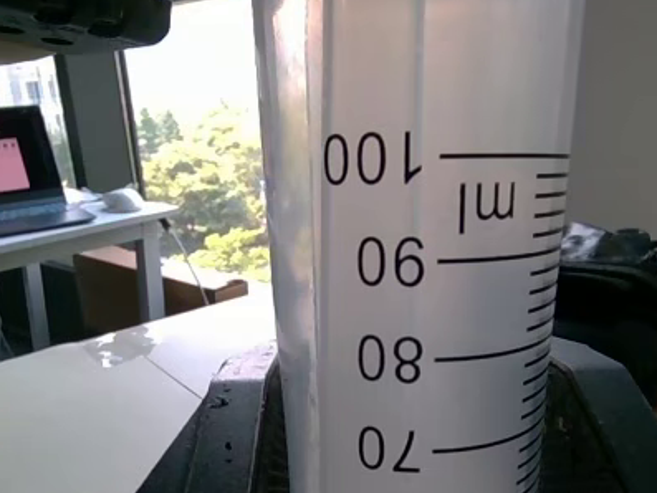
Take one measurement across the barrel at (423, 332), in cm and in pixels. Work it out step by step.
True size: about 3.0 cm
Endpoints: (278, 332), (551, 332)
Size in pixels = 551 - 278 = 273 px
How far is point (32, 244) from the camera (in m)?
1.015
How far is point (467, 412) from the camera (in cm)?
6.8
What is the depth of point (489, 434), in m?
0.070
